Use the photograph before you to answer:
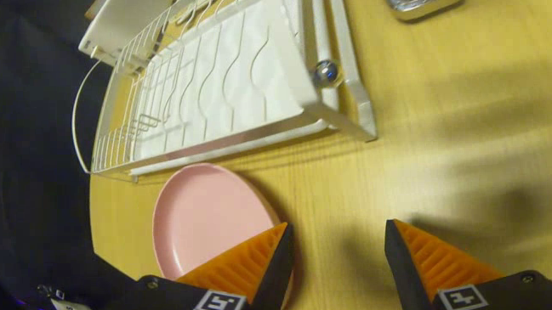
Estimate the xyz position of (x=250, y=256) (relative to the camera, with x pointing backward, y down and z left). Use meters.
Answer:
(-0.117, 0.052, 0.013)

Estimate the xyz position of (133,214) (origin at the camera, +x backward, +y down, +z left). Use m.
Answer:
(-0.416, 0.120, 0.243)

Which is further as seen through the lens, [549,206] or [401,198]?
[401,198]

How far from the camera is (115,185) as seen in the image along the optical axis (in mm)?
499

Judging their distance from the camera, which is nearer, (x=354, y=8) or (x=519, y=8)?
(x=519, y=8)

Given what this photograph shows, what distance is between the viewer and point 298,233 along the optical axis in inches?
8.62

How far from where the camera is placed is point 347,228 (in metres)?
0.191

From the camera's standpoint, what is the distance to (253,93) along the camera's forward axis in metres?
0.281

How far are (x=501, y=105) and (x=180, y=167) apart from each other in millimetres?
338

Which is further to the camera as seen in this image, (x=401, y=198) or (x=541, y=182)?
(x=401, y=198)

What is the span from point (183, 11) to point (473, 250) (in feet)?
1.979

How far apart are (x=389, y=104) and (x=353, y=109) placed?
0.028 metres

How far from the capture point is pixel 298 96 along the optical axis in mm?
126

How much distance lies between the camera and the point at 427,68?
169 mm

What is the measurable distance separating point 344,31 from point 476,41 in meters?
0.111

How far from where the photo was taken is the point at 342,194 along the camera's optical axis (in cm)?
19.9

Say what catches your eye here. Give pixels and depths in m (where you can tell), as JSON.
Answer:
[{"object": "wooden table", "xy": [532, 81], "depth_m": 0.114}, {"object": "pink plate", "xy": [206, 217], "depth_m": 0.275}, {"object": "white box", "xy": [125, 13], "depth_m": 0.444}, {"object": "white wire dish rack", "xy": [227, 72]}]

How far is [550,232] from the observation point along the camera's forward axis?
96 mm
